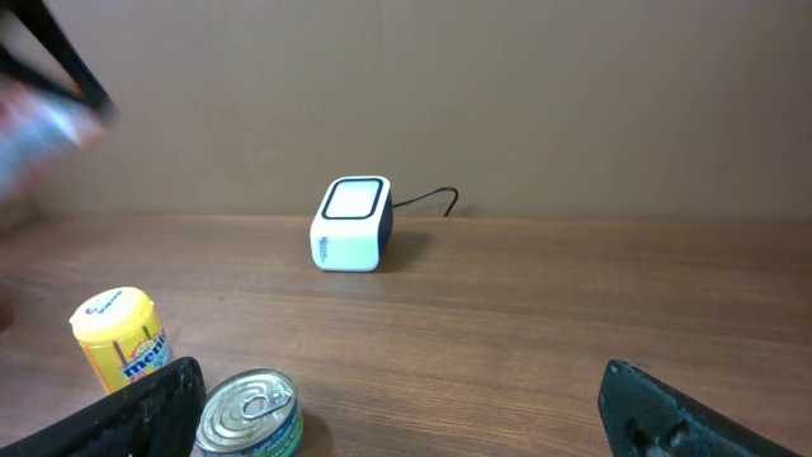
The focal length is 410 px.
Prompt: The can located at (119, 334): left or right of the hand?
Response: left

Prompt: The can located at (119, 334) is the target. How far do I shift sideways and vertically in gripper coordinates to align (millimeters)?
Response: 222 millimeters left, 138 millimeters down

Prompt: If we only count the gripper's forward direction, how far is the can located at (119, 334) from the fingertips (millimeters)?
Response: 182 millimeters

